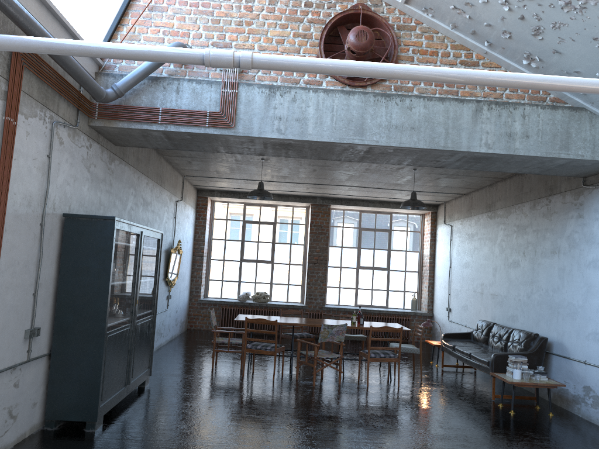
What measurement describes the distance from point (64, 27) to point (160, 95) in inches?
51.0

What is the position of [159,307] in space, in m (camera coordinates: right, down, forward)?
(-2.90, 1.73, 10.79)

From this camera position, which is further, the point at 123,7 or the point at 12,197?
the point at 123,7

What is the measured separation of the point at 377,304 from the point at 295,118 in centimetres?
996

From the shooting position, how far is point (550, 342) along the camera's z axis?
829 cm

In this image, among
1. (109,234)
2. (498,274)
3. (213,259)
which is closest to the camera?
(109,234)

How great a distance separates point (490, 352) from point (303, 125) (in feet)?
17.9

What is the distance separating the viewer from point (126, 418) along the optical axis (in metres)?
5.99

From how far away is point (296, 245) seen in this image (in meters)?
15.4

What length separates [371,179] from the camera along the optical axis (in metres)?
11.4

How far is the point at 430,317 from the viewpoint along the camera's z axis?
575 inches

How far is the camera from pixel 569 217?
26.1 feet

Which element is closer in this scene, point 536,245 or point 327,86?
point 327,86

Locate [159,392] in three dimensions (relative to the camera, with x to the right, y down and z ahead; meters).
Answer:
(-1.96, 2.36, 7.28)

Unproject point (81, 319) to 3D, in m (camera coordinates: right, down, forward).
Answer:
(-2.35, 1.02, 5.57)

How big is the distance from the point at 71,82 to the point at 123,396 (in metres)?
3.80

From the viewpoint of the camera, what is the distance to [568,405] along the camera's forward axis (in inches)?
301

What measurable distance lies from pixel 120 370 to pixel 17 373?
1.50 meters

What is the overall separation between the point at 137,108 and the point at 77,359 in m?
2.98

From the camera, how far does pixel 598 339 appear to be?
278 inches

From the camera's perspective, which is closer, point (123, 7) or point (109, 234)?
point (109, 234)

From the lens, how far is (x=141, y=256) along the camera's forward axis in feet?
22.4

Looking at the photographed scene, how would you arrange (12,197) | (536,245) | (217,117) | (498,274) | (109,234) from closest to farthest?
(12,197) → (109,234) → (217,117) → (536,245) → (498,274)
